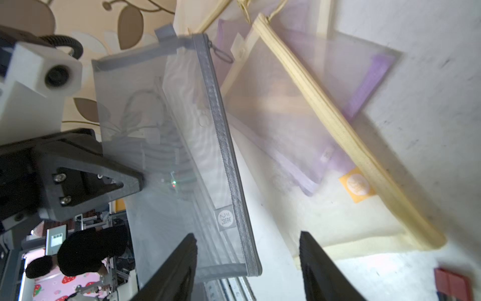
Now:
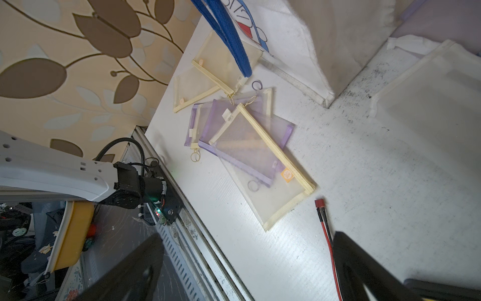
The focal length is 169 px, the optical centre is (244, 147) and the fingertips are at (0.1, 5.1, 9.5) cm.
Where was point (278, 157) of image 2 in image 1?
[336, 139]
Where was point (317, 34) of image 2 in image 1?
out of view
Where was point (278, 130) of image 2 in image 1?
[345, 71]
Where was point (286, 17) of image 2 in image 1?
out of view
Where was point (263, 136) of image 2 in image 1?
[304, 86]
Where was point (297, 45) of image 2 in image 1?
out of view
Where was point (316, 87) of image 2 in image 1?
out of view
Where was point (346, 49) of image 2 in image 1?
out of view
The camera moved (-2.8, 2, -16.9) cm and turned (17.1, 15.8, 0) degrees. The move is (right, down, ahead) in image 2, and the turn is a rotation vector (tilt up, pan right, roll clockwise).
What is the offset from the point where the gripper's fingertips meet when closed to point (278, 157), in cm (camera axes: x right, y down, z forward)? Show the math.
Match in image 1: (336, 139)
Lens distortion: small
With the camera's turn undone = (336, 139) rotated by (-17.1, -15.8, 0) degrees = (284, 189)
Disparity in y = 189 - 157 = 32 px
Pixels from centre = 189 - 147 = 42 px
Depth = (focal length × move down - pixels from centre × move ahead) / disparity = (169 × 2 - 42 × (-16.9)) / 32 = (338 - (-709.8)) / 32 = 1047.8 / 32 = 32.7 cm
Right of the camera = (x - centre x) × depth / focal length = (278 - 244) × 32.7 / 169 = 6.6 cm
Down from the camera = (y - centre y) × depth / focal length = (157 - 147) × 32.7 / 169 = 1.9 cm
From the fingertips = (right, down, depth) - fingertips = (6.6, 1.9, 32.7) - (0.1, 5.1, 9.5) = (6.5, -3.2, 23.2) cm
Would the fingertips close on that exact spot? no
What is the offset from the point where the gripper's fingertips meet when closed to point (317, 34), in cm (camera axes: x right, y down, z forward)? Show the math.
Match in image 1: out of view, so can't triangulate
Estimated depth ≈ 17.8 cm
Right of the camera ≈ 7.7 cm
Down from the camera ≈ -11.2 cm
From the fingertips = (right, down, depth) - fingertips = (7.7, -11.2, 17.8) - (0.1, 5.1, 9.5) = (7.6, -16.3, 8.3) cm
Would the fingertips close on that exact spot? no
